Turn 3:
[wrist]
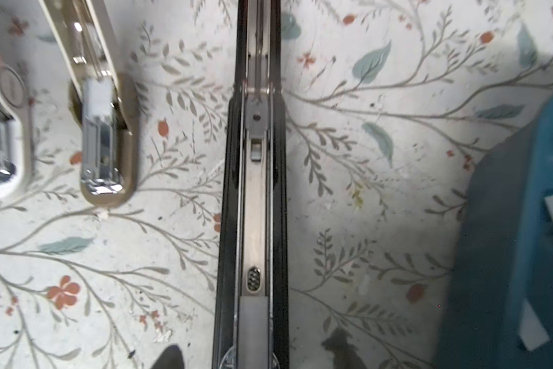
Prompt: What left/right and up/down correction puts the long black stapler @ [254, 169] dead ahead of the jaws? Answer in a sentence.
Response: Lining up the fingers on the long black stapler @ [254, 169] means moving them 0.1 centimeters to the left and 1.8 centimeters up.

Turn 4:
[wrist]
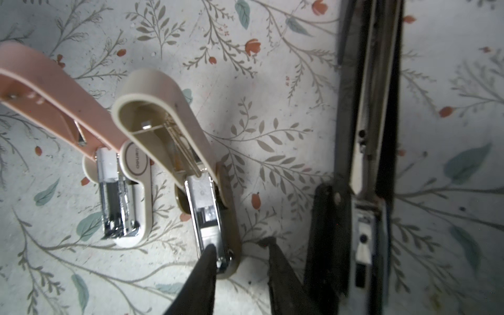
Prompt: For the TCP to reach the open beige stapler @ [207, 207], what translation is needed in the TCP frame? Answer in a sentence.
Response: The end effector reaches the open beige stapler @ [207, 207] with its fingertips after moving 1.9 centimeters to the left, 1.6 centimeters up and 1.6 centimeters forward.

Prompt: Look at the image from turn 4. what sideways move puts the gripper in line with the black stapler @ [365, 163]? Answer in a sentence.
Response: The off-center distance of the black stapler @ [365, 163] from the gripper centerline is 6.6 centimeters to the right.

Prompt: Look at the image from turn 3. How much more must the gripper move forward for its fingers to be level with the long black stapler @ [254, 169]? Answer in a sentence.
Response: The gripper's remaining advance to be level with the long black stapler @ [254, 169] is 7.8 centimeters.

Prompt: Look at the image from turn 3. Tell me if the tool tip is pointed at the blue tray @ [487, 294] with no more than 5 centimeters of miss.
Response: no

